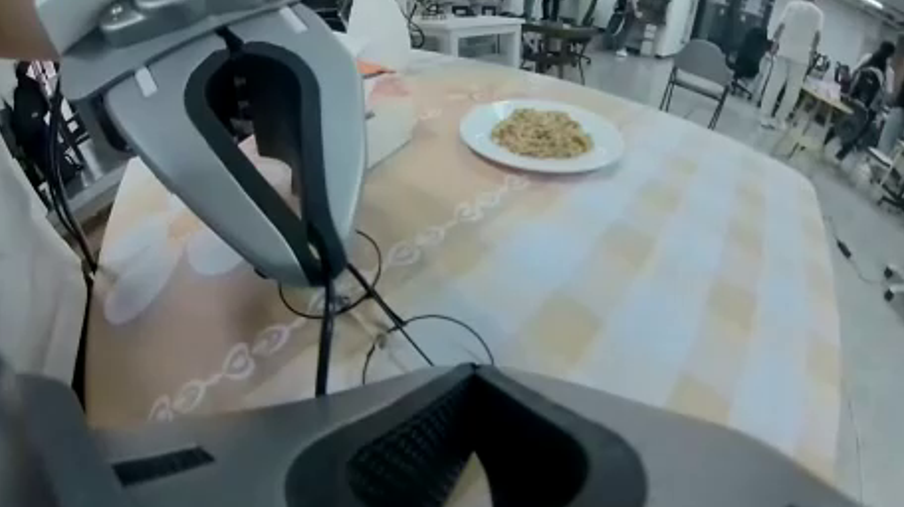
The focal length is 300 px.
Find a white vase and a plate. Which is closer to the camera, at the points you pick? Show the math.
White vase: pixel (377, 20), depth ~ 39.9 cm
Plate: pixel (482, 119), depth ~ 28.9 cm
Depths: 28.9 < 39.9
Answer: plate
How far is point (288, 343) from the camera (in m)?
0.121
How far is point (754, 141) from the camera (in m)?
2.288
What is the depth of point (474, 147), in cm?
24.8
